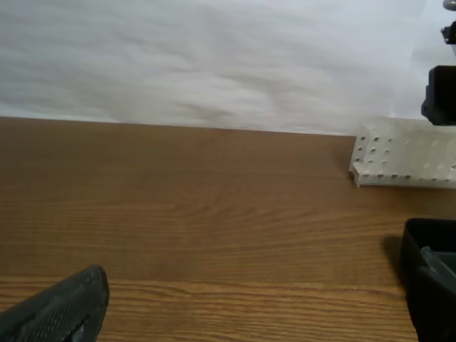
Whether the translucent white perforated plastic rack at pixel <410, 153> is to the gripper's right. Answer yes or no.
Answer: yes
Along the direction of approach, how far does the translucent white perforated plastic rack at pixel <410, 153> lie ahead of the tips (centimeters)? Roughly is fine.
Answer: 35 centimeters
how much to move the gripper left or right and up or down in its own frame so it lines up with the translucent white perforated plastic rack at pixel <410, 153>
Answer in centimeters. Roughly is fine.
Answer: 22 centimeters to the right, 10 centimeters down
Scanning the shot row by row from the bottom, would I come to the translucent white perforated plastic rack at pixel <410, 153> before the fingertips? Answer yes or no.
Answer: no
